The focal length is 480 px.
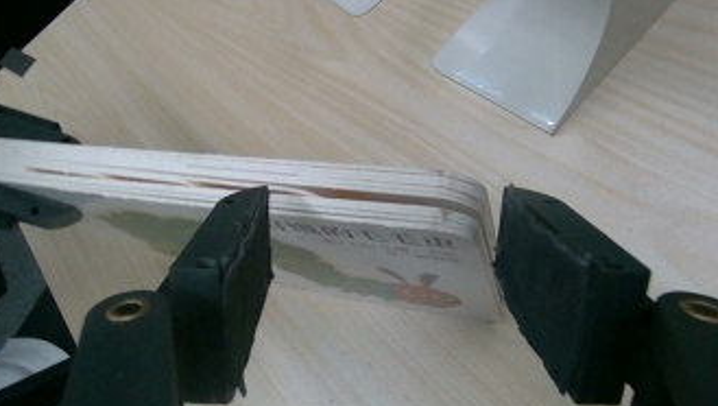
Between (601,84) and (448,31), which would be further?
(448,31)

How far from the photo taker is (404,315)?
224 millimetres

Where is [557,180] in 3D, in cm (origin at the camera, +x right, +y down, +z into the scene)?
(9.3, -1.1, 22.5)

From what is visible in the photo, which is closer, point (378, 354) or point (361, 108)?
point (378, 354)

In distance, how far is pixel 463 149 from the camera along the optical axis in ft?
0.81

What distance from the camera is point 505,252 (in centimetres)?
9.9

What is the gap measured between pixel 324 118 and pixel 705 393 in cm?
24.8

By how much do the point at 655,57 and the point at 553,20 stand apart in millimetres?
55

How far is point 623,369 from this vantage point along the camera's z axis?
0.07 m

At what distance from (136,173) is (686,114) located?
0.761 feet

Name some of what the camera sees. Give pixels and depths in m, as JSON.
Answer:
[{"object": "pale grey metal bookends", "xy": [581, 3], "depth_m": 0.259}]

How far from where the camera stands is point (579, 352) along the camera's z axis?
74mm

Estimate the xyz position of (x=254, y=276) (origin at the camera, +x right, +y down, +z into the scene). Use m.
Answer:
(-0.019, 0.013, 0.084)

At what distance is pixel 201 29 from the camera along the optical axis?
35.6 centimetres

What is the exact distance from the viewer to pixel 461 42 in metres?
0.27

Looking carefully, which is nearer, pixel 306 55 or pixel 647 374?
pixel 647 374

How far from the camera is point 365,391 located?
8.49 inches

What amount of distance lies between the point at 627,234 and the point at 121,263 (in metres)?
0.28
